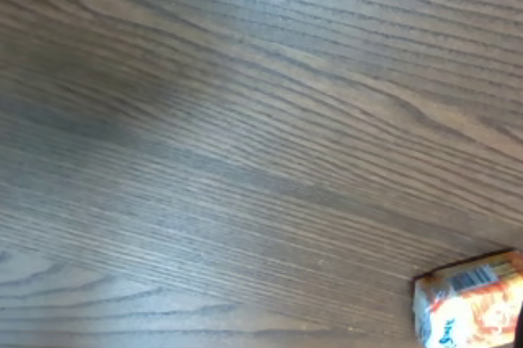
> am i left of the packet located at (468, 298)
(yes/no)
yes
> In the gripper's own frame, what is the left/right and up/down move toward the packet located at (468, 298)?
right by 14.7 centimetres, down by 16.3 centimetres
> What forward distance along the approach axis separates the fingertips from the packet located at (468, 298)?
17.4 centimetres
